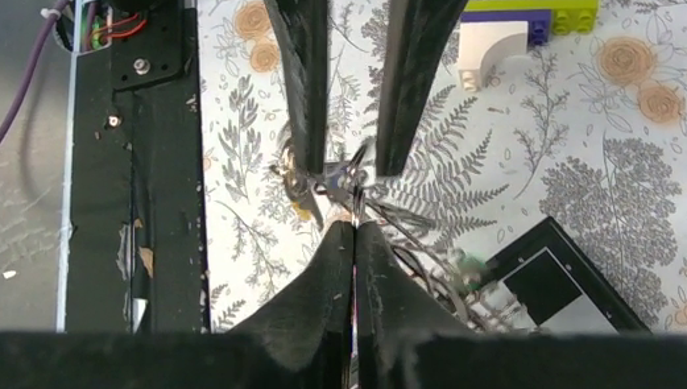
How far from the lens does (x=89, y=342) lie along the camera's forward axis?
35 millimetres

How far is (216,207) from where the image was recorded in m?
0.457

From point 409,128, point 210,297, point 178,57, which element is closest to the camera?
point 409,128

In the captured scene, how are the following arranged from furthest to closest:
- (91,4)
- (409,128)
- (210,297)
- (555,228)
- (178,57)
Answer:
1. (91,4)
2. (178,57)
3. (210,297)
4. (555,228)
5. (409,128)

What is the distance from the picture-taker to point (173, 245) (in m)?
0.458

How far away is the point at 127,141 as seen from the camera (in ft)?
1.613

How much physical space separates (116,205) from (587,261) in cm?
36.4

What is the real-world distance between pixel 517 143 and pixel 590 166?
0.052 meters

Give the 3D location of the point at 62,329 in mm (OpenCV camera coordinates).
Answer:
(-222, 106, 461)

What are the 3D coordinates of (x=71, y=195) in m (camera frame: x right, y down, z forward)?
(-0.232, 0.001, 0.492)

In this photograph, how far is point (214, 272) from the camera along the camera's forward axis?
44.3 centimetres

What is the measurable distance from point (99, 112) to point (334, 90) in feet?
0.709

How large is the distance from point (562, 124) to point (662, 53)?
8.9 cm

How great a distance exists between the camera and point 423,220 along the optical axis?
0.410 meters

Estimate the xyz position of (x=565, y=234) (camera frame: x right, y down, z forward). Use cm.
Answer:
(14.2, 2.5, 36.4)

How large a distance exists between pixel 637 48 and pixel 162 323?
0.408 meters

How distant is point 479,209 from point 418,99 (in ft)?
0.935

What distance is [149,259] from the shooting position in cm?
45.9

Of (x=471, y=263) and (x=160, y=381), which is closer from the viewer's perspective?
(x=160, y=381)

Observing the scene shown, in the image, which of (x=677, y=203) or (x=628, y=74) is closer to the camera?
(x=677, y=203)

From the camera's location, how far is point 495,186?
0.404m

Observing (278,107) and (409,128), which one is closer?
(409,128)

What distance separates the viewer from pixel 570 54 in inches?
16.31
